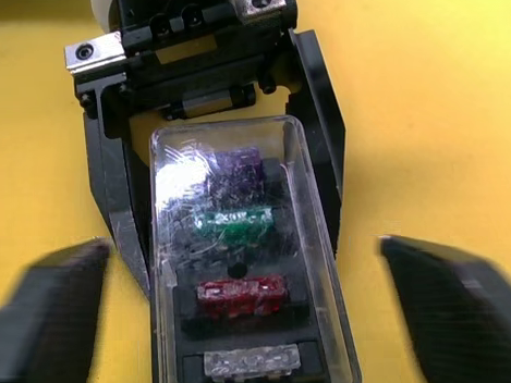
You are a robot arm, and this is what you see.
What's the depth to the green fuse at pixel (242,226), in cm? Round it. 12
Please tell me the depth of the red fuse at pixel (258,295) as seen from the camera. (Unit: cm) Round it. 11
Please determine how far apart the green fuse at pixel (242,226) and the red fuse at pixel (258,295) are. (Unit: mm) 21
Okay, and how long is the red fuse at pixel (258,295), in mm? 23
